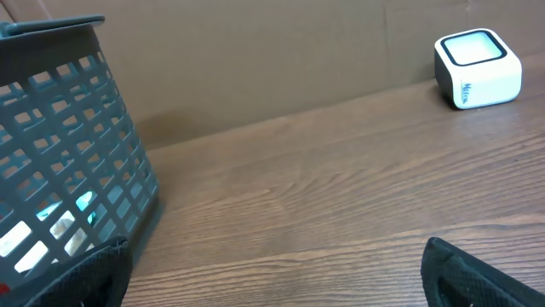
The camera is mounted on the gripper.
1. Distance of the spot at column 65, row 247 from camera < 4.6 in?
no
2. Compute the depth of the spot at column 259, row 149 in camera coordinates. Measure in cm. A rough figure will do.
approximately 52 cm
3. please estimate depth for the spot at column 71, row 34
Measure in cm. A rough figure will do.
approximately 29 cm
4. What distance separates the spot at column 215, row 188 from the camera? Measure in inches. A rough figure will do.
approximately 18 in
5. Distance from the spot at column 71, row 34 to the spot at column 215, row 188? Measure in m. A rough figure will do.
approximately 0.27 m
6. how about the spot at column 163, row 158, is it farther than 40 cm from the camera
yes
